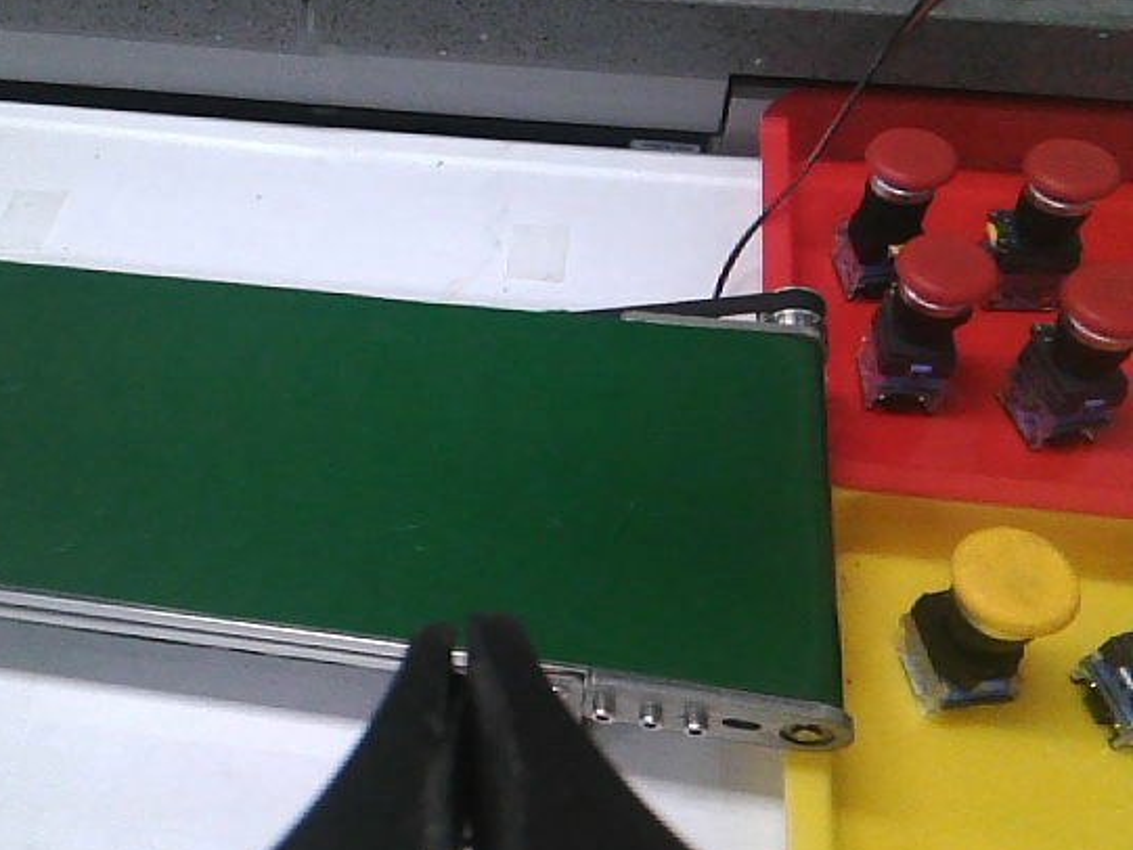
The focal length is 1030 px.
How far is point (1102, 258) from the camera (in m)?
0.507
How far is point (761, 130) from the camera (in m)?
0.538
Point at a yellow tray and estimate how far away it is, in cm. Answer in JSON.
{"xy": [968, 825], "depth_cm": 35.2}
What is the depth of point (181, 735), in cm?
38.5
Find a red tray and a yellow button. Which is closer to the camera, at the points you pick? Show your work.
Red tray: at (962, 453), depth ≈ 44.2 cm
Yellow button: at (1014, 585), depth ≈ 32.3 cm
Comparison: 32.3 < 44.2
Closer to the camera: yellow button
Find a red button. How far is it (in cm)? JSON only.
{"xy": [912, 160], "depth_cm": 44.4}
